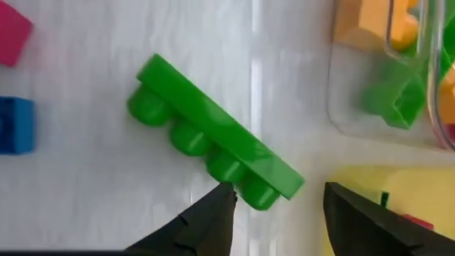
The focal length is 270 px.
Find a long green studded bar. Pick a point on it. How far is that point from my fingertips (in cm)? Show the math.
Where the fingertips would meet: at (277, 198), depth ~ 10.9 cm
Long green studded bar: at (213, 134), depth ~ 17.2 cm
Forward = object depth - fingertip depth = 17.2 - 10.9 = 6.3 cm
Right of the fingertips ~ -3.4 cm
Down from the fingertips ~ -3.0 cm
Straight-line distance = sqrt(forward**2 + right**2 + down**2) = sqrt(6.3**2 + (-3.4)**2 + (-3.0)**2) = 7.8 cm
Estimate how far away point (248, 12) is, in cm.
20.5
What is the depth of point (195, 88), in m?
0.166
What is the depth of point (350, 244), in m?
0.083
